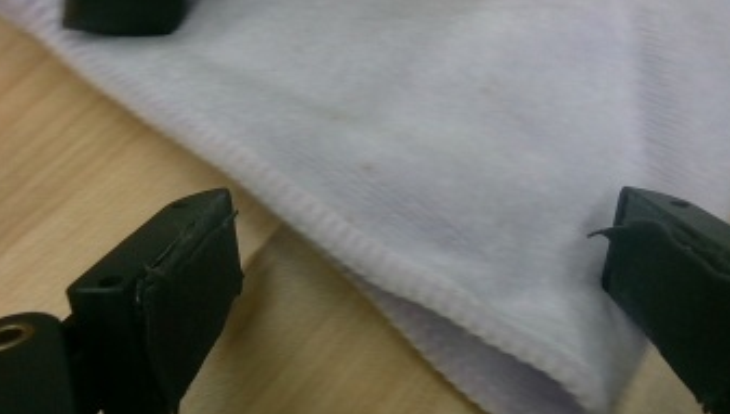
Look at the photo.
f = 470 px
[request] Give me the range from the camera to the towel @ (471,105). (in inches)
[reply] approx. 4.2 in
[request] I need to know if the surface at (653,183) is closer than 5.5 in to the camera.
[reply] yes
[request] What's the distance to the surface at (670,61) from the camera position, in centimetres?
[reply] approx. 11.7 cm
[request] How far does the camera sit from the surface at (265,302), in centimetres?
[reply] approx. 9.9 cm
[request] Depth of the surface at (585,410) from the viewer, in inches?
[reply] approx. 3.1 in
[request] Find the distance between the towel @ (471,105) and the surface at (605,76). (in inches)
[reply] approx. 1.4 in
